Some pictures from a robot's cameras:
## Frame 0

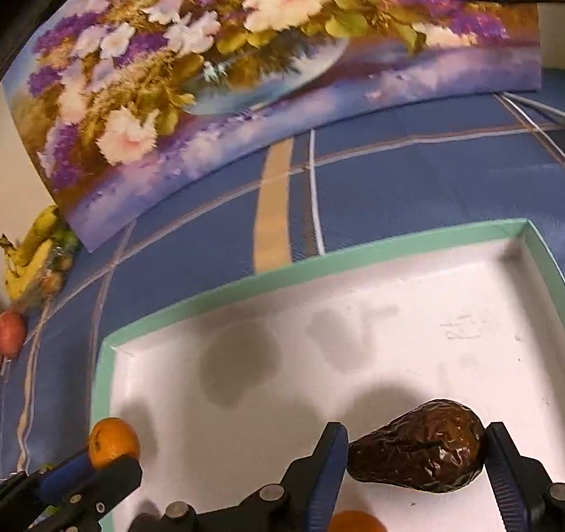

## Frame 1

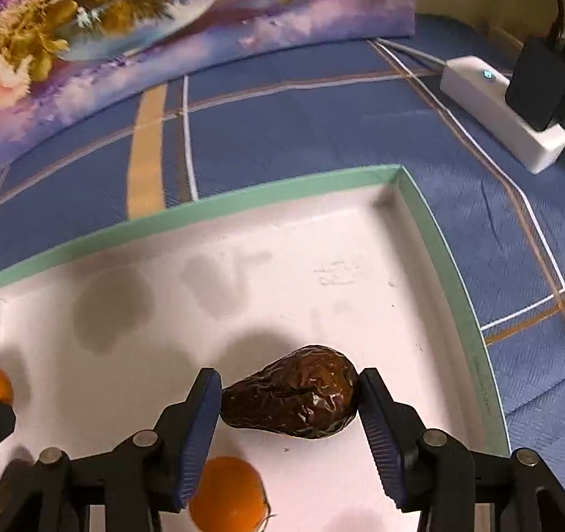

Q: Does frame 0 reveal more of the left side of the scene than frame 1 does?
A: yes
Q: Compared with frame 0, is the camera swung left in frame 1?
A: no
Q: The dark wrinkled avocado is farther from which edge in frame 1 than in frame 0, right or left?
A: right
